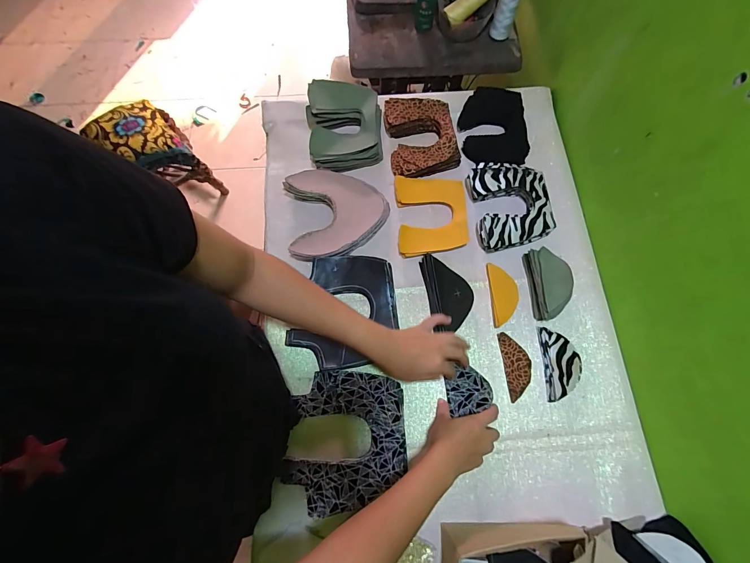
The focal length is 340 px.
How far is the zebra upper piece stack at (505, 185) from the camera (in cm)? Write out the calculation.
Opposite edges: (500, 163), (519, 246)
Real size ≈ 15.4 cm
Size in the image = √((519 - 500)² + (246 - 163)²) = 85 px
Depth = focal length × real size / size in the image = 340 × 15.4 / 85 = 61.6 cm
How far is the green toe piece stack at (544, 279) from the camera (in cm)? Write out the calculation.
Opposite edges: (542, 246), (556, 317)
Real size ≈ 12.1 cm
Size in the image = √((556 - 542)² + (317 - 246)²) = 72 px
Depth = focal length × real size / size in the image = 340 × 12.1 / 72 = 57.1 cm
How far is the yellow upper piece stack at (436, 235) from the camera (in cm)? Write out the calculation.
Opposite edges: (431, 178), (431, 253)
Real size ≈ 13.7 cm
Size in the image = 253 - 178 = 75 px
Depth = focal length × real size / size in the image = 340 × 13.7 / 75 = 62.1 cm
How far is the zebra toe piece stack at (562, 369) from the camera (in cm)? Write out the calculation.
Opposite edges: (544, 326), (555, 402)
Real size ≈ 12.4 cm
Size in the image = √((555 - 544)² + (402 - 326)²) = 77 px
Depth = focal length × real size / size in the image = 340 × 12.4 / 77 = 54.8 cm
